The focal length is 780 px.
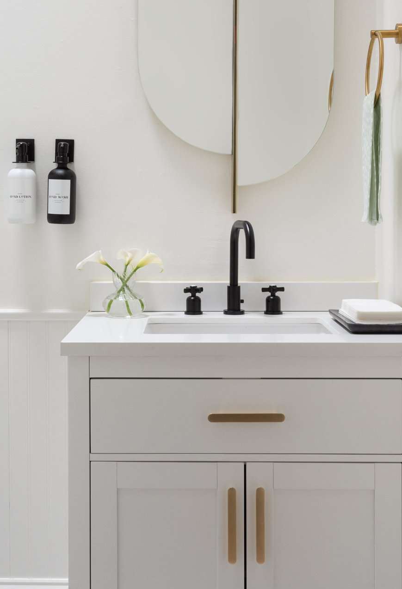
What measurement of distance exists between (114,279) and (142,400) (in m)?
0.60

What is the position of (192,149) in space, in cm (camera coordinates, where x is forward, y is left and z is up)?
(213, 2, 39)

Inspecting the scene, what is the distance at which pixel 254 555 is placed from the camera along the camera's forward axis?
1546 millimetres

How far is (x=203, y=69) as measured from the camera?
6.88 feet

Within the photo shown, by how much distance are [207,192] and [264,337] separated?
672 mm

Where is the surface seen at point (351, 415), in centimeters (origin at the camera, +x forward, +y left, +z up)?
(155, -30, -24)

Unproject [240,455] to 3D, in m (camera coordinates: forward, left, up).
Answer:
(1.56, -0.08, -0.33)

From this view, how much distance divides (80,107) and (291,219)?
2.12ft

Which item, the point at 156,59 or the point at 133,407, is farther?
the point at 156,59

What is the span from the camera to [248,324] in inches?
77.8

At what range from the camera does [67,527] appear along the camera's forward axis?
6.92ft

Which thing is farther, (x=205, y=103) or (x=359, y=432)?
(x=205, y=103)

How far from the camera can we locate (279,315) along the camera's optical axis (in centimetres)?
204

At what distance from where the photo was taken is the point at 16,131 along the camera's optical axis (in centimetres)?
213

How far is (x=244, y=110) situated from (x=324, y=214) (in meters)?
0.35

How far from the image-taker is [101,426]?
61.2 inches

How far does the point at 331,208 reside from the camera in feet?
7.02

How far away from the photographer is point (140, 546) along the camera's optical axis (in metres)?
1.55

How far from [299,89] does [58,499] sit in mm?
1287

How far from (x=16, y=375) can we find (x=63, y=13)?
0.98 m

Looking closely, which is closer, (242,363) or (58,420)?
(242,363)
